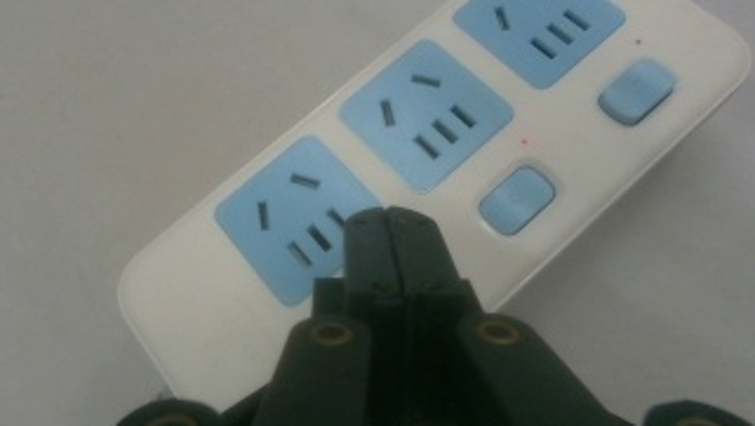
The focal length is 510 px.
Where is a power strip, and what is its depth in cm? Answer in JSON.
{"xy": [509, 118], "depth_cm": 13.0}
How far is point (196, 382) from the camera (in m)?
0.119
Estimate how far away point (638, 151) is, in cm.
12.4
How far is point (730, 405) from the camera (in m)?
0.130
